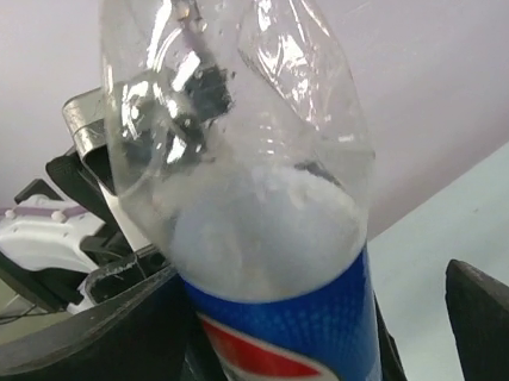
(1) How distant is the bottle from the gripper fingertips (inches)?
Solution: ~2.6 in
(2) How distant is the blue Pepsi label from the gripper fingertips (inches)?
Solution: ~1.6 in
